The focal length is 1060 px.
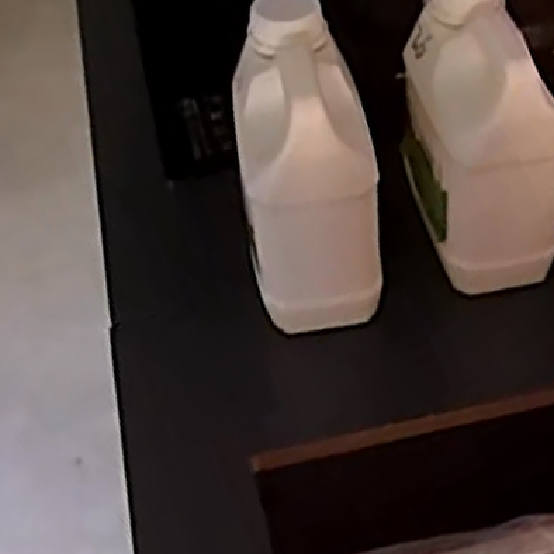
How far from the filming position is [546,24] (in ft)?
2.709

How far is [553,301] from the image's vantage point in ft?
2.481

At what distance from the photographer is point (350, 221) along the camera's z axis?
646mm

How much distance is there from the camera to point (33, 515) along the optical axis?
1.743 metres

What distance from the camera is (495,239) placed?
672 mm

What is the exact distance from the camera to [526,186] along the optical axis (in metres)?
0.647

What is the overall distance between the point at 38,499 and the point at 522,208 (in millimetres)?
1284

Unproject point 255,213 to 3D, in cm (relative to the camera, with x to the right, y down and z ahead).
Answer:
(-1.2, -3.9, 64.2)

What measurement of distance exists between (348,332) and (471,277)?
9.3 centimetres

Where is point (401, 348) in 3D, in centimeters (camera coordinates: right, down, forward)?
(8.9, 5.1, 75.3)

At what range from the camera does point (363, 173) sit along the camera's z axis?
621 millimetres

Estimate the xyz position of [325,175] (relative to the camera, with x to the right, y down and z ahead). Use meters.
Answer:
(0.029, -0.060, 0.620)

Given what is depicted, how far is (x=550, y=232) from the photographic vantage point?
0.673m

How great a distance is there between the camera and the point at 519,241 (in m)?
0.672

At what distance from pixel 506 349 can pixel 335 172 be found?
229 mm

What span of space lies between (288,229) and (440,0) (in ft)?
0.572

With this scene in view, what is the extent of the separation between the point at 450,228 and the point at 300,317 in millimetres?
114
